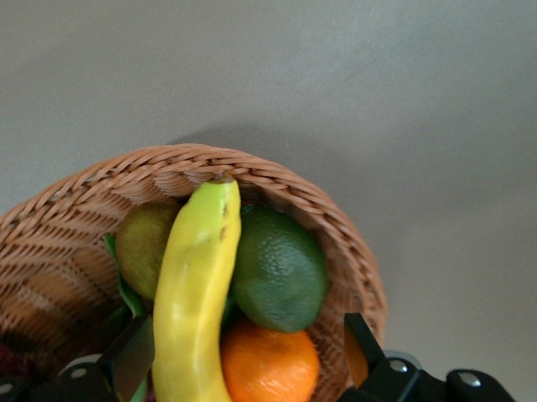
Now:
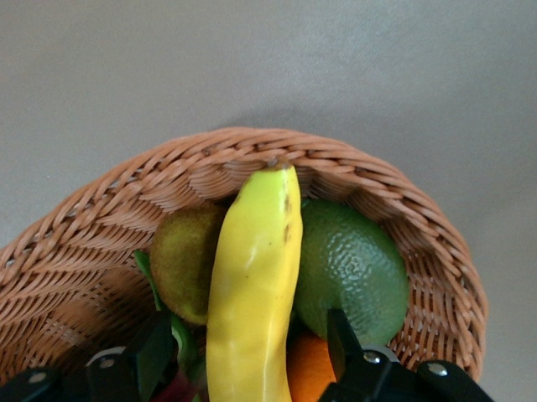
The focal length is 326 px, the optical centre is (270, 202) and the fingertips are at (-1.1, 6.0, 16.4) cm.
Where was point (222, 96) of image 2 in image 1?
[194, 109]
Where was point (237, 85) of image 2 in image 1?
[207, 102]
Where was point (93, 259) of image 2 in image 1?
[68, 237]
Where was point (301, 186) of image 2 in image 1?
[245, 196]
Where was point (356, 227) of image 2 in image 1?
[285, 233]
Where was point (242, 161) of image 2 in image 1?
[197, 171]
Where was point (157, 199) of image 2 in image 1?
[126, 194]
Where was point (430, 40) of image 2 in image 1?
[374, 82]
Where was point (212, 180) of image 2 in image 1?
[175, 182]
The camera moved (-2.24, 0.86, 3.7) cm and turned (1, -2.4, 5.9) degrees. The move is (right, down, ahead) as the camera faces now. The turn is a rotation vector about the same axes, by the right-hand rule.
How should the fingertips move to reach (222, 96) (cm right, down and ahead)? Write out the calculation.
In image 1: (194, 109)
Lens distortion: small
With the camera's turn undone = (194, 109) rotated by (-1, 2.4, -5.9) degrees = (200, 123)
Shift in y = 123 − 96 = 27 px
Pixels from centre = 123 − 202 = -79 px
Depth = (focal length × move down − pixels from centre × move ahead) ÷ shift = (326 × 0.86 − (-79) × 3.7) ÷ 27 = (280.36 − (-292.3)) ÷ 27 = 572.66 ÷ 27 = 21.2 cm
Right of the camera = (x − centre x) × depth ÷ focal length = (222 − 270) × 21.2 ÷ 326 = -3.1 cm
Down from the camera = (y − centre y) × depth ÷ focal length = (96 − 202) × 21.2 ÷ 326 = -6.9 cm
Offset = (right, down, depth) − fingertips = (-3.1, -6.9, 21.2) − (-1.1, 6.0, 16.4) = (-2.0, -12.9, 4.8) cm
Is that point where the fingertips would close? no
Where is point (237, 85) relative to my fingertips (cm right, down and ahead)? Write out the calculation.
In image 1: (207, 102)
Lens distortion: small
With the camera's turn undone = (207, 102) rotated by (-1, 2.4, -5.9) degrees = (212, 115)
Shift in y = 115 − 85 = 30 px
Pixels from centre = 115 − 202 = -87 px
Depth = (focal length × move down − pixels from centre × move ahead) ÷ shift = (326 × 0.86 − (-87) × 3.7) ÷ 30 = (280.36 − (-321.9)) ÷ 30 = 602.26 ÷ 30 = 20.1 cm
Right of the camera = (x − centre x) × depth ÷ focal length = (237 − 270) × 20.1 ÷ 326 = -2.0 cm
Down from the camera = (y − centre y) × depth ÷ focal length = (85 − 202) × 20.1 ÷ 326 = -7.2 cm
Offset = (right, down, depth) − fingertips = (-2.0, -7.2, 20.1) − (-1.1, 6.0, 16.4) = (-0.9, -13.2, 3.7) cm
Is that point where the fingertips would close? no
